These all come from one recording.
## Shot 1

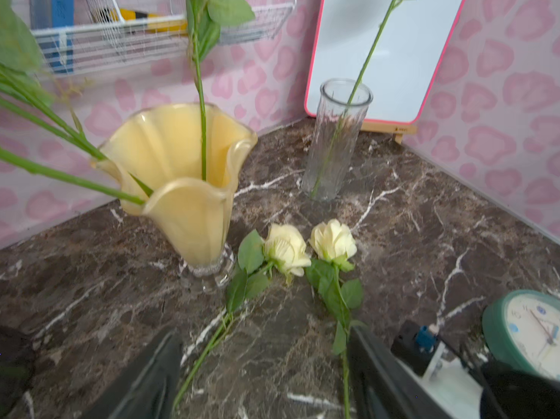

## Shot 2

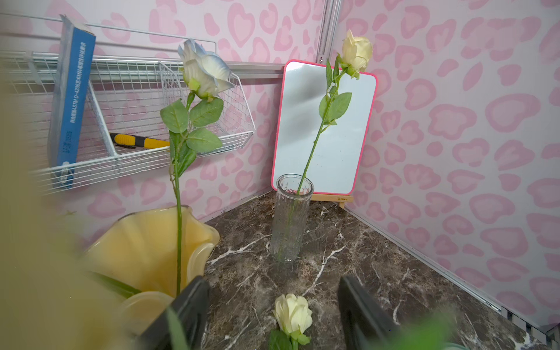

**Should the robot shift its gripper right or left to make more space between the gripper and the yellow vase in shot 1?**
Right

